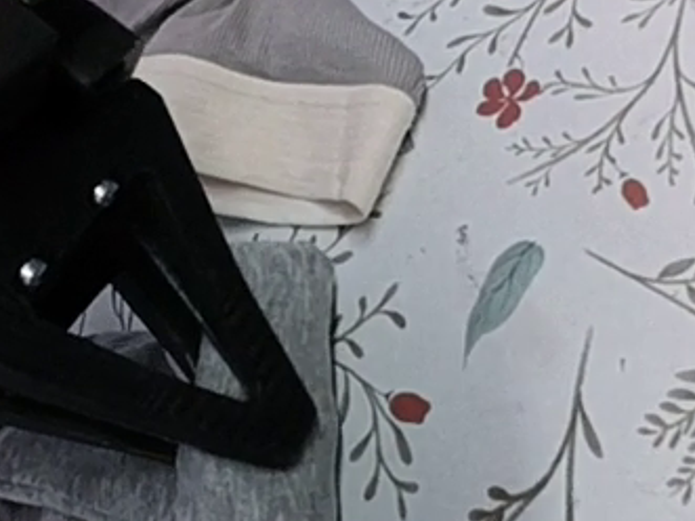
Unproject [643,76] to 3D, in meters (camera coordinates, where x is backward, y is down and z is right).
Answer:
(-0.164, -0.046, 0.073)

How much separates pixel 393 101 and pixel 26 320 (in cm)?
11.4

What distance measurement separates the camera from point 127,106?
135mm

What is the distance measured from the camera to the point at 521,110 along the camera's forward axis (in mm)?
181

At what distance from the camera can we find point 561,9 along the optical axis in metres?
0.189

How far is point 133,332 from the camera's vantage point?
22.2 cm

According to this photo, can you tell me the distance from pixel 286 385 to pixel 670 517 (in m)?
0.080

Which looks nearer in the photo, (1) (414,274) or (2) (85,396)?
(2) (85,396)

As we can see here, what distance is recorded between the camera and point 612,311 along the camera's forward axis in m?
0.142

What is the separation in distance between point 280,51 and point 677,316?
145mm

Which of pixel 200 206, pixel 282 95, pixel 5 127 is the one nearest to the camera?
pixel 5 127

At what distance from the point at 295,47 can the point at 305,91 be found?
0.055ft

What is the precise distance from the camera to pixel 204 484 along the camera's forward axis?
134 mm

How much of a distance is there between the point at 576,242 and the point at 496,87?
56mm

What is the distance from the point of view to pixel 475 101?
19.1 cm

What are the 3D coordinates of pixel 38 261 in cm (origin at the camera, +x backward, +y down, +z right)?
(-11.7, -0.1, -5.4)

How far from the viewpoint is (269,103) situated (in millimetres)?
217

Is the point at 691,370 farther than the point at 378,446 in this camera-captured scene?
No

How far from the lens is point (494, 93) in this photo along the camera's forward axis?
0.618 ft

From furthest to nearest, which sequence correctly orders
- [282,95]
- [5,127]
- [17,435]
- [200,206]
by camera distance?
1. [282,95]
2. [17,435]
3. [200,206]
4. [5,127]

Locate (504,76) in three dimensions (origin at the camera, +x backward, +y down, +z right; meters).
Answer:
(-0.189, -0.051, 0.043)

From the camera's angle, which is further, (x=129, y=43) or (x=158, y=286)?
(x=158, y=286)

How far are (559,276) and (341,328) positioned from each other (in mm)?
57
